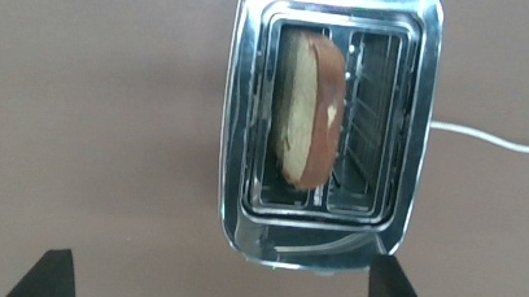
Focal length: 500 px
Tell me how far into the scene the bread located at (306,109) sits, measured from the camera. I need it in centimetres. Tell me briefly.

About 33.3 cm.

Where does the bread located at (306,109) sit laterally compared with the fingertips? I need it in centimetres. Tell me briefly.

I'd say 4.3 cm to the right.

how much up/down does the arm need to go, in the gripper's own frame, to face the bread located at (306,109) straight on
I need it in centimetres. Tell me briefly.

That's 2.2 cm up, gripper frame.

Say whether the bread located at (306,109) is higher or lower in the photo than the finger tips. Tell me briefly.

In the photo, the bread located at (306,109) appears higher than the finger tips.

